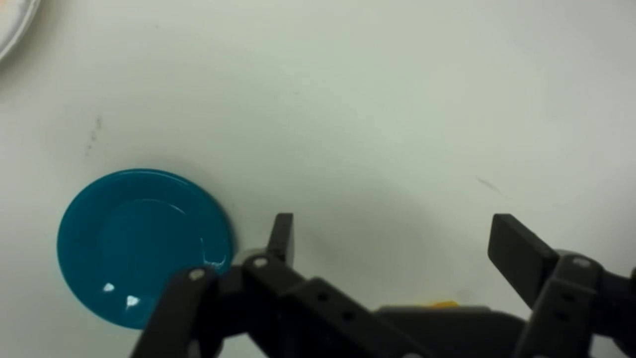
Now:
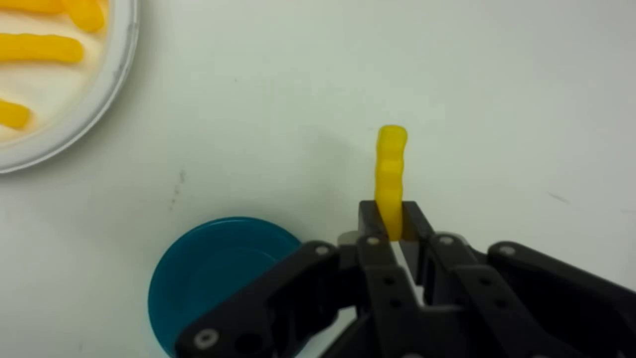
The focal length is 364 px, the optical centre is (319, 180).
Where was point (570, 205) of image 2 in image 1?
[500, 192]
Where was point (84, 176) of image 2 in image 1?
out of view
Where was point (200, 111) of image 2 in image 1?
[118, 55]
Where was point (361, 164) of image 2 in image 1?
[285, 128]
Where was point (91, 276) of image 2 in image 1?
[7, 212]
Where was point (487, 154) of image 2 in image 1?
[417, 131]
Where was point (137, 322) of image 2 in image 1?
[53, 261]
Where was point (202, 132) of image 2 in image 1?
[120, 78]
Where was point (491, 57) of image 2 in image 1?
[431, 27]
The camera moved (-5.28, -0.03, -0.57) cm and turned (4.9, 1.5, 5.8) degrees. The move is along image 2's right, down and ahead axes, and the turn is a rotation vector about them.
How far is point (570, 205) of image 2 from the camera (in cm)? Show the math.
In image 1: (500, 192)
Lens distortion: small
With the camera's turn undone = (500, 192) rotated by (-4.9, -1.5, -5.8) degrees = (491, 205)
Disparity in x = 491 − 570 = -79 px
Pixels from centre = 491 − 319 = 172 px
Depth = (focal length × move right − pixels from centre × move ahead) ÷ disparity = (364 × (-5.28) − 172 × (-0.57)) ÷ (-79) = (-1921.92 − (-98.04)) ÷ (-79) = -1823.88 ÷ (-79) = 23.1 cm
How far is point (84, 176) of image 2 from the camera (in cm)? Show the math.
In image 1: out of view, so can't triangulate
Estimated depth ≈ 20.5 cm
